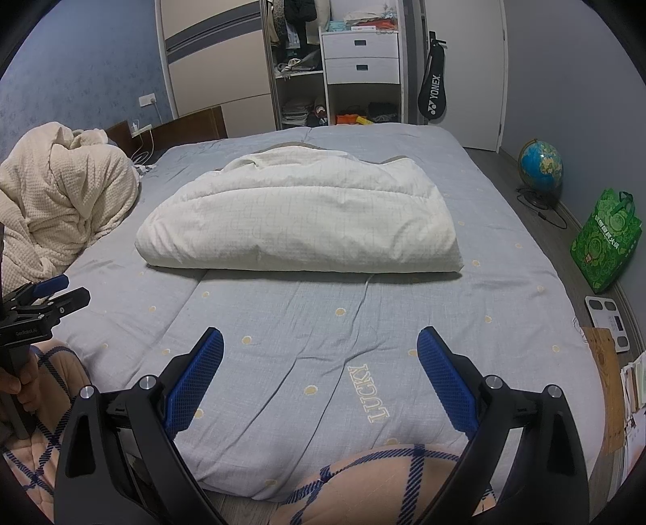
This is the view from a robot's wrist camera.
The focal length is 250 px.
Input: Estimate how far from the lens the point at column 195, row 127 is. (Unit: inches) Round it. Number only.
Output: 45
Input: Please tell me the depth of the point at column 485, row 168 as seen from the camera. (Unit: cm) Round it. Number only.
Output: 148
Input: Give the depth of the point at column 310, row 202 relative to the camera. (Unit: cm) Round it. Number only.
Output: 33
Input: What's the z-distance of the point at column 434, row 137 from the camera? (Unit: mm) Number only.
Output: 823
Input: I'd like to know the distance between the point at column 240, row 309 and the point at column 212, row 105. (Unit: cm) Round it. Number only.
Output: 185
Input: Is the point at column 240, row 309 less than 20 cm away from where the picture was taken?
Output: No.
